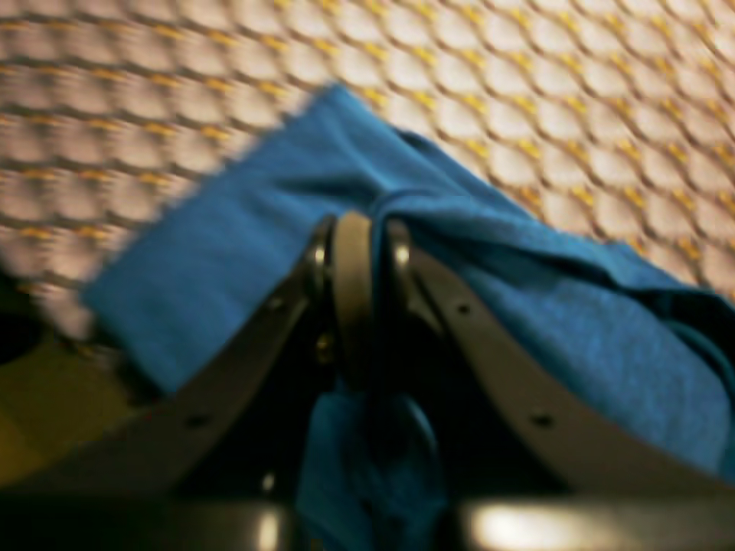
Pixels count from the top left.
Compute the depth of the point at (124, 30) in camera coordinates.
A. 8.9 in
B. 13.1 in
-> A.
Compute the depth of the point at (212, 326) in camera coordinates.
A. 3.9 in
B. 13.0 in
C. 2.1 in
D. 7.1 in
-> D.
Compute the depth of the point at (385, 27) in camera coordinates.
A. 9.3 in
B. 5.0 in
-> A.
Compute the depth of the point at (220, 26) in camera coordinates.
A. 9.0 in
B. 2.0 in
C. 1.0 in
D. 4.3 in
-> A.
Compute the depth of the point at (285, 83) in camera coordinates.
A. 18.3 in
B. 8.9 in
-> B.
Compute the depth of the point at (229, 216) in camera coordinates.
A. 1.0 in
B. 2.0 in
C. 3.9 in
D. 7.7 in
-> D.
